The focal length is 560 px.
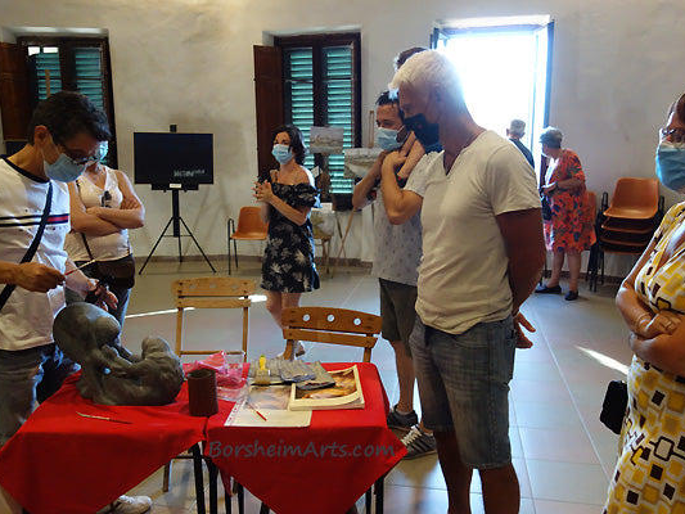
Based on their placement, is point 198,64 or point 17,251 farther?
point 198,64

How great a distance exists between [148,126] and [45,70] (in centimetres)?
149

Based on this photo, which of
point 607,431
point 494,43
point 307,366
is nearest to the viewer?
point 307,366

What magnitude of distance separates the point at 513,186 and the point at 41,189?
4.84ft

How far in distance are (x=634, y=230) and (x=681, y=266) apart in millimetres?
5050

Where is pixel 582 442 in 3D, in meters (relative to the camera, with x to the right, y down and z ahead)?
(1.23, 0.95, 2.86)

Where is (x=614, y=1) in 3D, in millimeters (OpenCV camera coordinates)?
(2864, -2682, 5887)

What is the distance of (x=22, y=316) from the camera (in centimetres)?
176

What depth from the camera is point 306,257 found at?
142 inches

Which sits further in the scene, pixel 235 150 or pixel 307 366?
pixel 235 150

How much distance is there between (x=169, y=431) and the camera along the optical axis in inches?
60.7

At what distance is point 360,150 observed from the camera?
21.0 feet

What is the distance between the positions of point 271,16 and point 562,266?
4.62 m

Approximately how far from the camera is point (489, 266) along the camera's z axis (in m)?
1.62

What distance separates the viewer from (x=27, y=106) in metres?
7.33

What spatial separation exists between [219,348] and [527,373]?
7.31 feet

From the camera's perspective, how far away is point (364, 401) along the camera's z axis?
5.56 ft

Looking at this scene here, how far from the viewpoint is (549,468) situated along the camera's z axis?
8.59 ft

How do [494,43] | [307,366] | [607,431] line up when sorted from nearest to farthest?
[307,366]
[607,431]
[494,43]

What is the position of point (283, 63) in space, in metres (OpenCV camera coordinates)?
(-0.77, -2.51, 7.23)

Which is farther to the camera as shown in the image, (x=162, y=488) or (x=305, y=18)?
(x=305, y=18)

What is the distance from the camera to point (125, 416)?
162 centimetres

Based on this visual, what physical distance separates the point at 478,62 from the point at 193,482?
5.73 m
